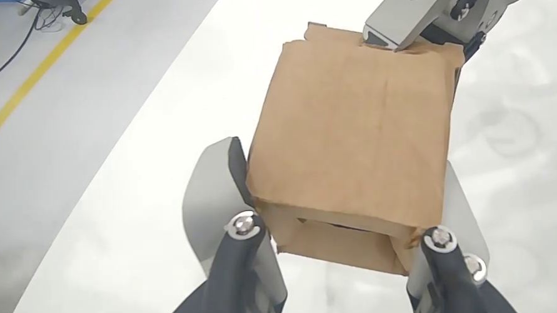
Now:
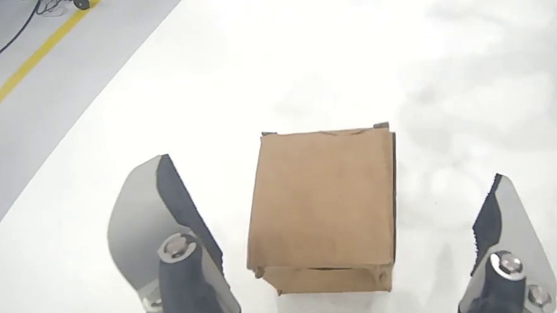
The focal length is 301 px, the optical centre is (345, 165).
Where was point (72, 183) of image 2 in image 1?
[114, 205]
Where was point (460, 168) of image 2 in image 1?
hidden
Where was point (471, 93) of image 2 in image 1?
hidden
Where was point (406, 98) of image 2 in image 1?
hidden
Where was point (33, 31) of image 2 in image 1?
[33, 47]
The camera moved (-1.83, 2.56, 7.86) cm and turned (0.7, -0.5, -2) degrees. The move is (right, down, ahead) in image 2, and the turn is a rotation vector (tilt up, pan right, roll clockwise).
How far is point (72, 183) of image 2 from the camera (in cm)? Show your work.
Same point in image 1: (114, 205)
Lens distortion: too large to triangulate
Depth by eye ~ 26.2 cm
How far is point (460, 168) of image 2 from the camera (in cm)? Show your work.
Same point in image 1: hidden, so can't triangulate
Depth by eye ~ 25.3 cm
